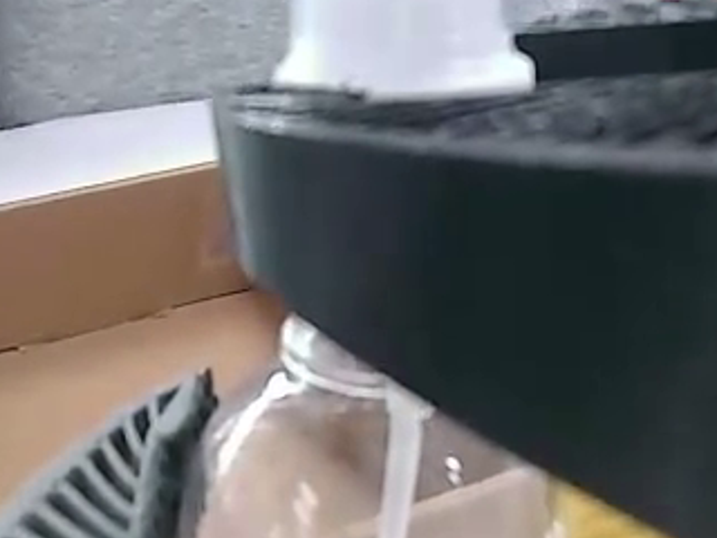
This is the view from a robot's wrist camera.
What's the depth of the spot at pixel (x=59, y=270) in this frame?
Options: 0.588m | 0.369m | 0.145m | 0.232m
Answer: 0.369m
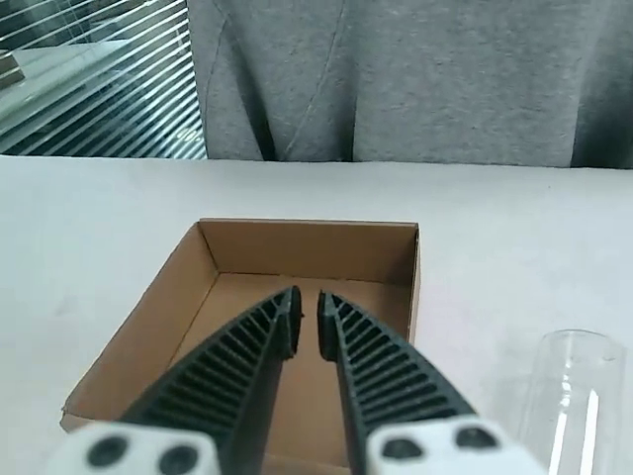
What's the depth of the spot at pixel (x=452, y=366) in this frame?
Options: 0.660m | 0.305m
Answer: 0.305m
